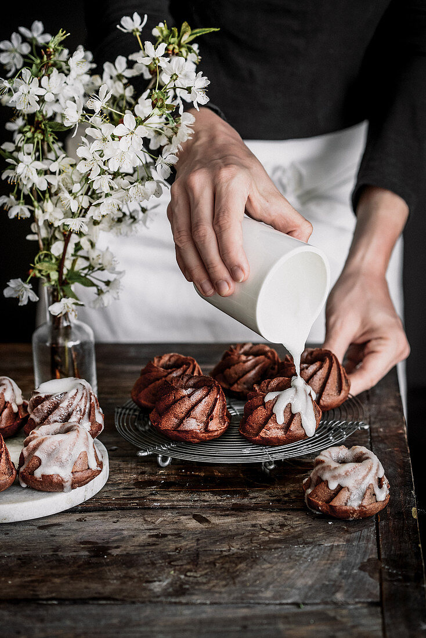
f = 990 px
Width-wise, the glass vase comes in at 62 millimeters.
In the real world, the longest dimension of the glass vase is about 115 millimeters.
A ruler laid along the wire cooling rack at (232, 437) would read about 216 millimeters.
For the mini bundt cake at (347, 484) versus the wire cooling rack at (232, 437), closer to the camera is the mini bundt cake.
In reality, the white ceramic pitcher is 94 millimeters wide.
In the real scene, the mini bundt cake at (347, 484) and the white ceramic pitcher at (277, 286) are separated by 178 millimeters, point to point.
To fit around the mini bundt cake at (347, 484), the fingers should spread 67 millimeters.
